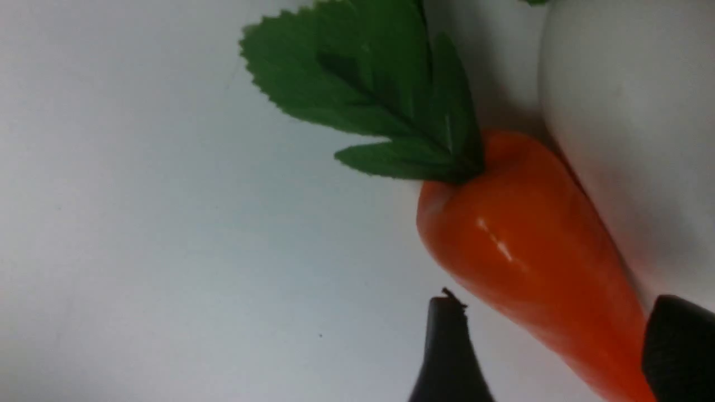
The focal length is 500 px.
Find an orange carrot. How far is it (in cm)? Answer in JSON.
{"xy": [519, 245], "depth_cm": 12.3}
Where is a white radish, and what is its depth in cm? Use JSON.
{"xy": [626, 139], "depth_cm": 12.0}
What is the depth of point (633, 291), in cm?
14.9
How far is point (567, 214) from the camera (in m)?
0.126
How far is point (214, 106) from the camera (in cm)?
14.4
